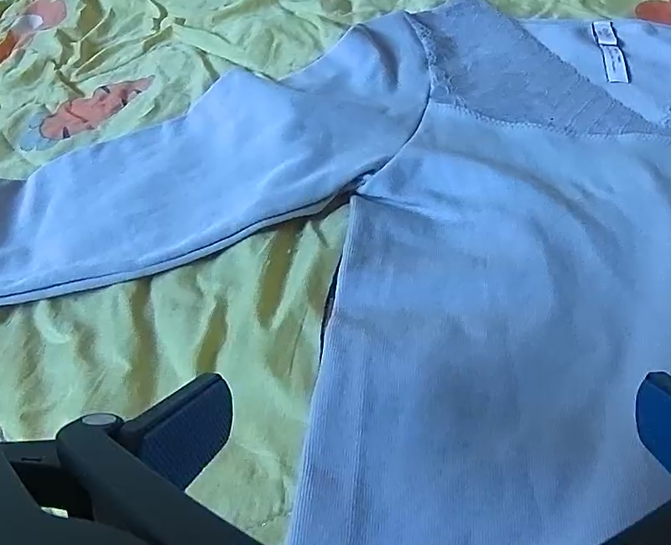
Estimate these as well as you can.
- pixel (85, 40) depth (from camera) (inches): 17.9
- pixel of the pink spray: No pink spray visible
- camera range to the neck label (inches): 13.4
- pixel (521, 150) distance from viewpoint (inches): 11.5
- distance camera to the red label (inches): No red label visible
